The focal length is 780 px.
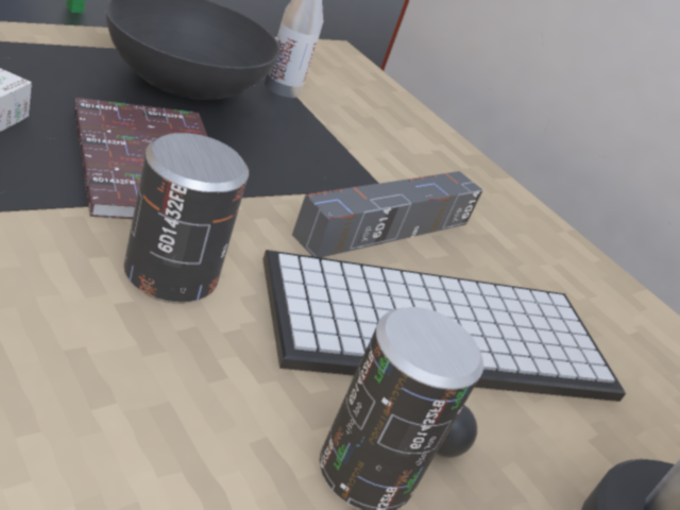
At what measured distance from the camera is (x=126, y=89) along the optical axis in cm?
83.8

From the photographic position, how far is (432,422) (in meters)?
0.441

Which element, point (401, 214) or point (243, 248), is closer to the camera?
point (243, 248)

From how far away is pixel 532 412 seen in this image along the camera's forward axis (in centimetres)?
61.8

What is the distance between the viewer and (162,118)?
78.3 cm

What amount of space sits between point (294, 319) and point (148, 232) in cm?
12.7

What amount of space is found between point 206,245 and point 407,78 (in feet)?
2.511

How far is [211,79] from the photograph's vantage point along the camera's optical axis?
806 millimetres

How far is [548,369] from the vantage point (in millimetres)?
642

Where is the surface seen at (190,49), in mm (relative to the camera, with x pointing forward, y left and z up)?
(941, 180, 249)

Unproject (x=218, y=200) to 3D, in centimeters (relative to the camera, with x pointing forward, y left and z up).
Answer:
(54.0, 8.4, 3.8)

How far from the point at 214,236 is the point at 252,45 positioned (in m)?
0.443

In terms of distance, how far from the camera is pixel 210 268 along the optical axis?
22.88 inches

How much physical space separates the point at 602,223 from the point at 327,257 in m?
0.461

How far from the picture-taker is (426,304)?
662 millimetres

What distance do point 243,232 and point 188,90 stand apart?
0.212 metres

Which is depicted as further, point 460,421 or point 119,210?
point 119,210

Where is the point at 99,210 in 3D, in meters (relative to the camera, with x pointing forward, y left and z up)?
(0.643, 0.199, 0.036)

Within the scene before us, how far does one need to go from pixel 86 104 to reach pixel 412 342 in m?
0.472

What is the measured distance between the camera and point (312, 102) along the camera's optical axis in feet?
3.163

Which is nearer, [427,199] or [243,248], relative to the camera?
[243,248]

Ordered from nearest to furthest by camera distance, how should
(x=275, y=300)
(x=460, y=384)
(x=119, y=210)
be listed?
(x=460, y=384), (x=275, y=300), (x=119, y=210)

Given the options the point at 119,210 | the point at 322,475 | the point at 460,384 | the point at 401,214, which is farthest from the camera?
the point at 401,214
